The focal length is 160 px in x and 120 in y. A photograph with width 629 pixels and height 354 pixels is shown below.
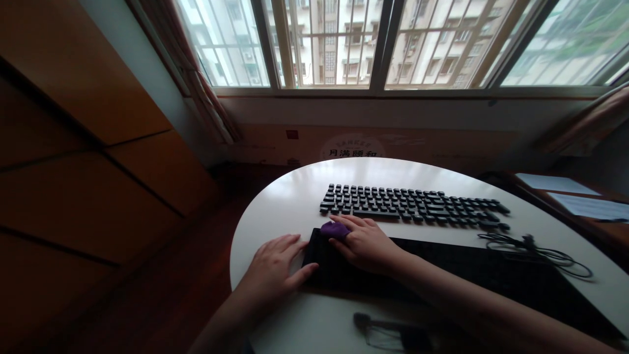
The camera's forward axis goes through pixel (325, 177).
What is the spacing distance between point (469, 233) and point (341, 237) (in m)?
0.300

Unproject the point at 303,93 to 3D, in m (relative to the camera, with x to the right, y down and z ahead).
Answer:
(-0.167, -0.834, 1.168)

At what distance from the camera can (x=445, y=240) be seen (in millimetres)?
326

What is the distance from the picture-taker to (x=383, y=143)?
52.01 inches

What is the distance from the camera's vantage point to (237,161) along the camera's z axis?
1558mm

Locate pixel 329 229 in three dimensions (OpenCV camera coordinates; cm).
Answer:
(0.9, 14.2, 32.5)

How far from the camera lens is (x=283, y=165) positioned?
1.611 metres

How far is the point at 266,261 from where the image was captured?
26.3 cm

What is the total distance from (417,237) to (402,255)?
111mm

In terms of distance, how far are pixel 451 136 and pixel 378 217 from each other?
123.9 centimetres

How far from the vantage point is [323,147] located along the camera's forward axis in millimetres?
1418

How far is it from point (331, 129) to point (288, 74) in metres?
0.578

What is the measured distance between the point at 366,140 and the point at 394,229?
1144 millimetres

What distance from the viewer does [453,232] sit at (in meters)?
0.351

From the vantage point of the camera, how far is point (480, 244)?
0.319 m

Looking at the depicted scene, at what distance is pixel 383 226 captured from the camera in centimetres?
37.0

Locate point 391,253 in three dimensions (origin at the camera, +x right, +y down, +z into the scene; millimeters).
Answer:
(106, 160, 250)

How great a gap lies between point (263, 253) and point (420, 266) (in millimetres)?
259
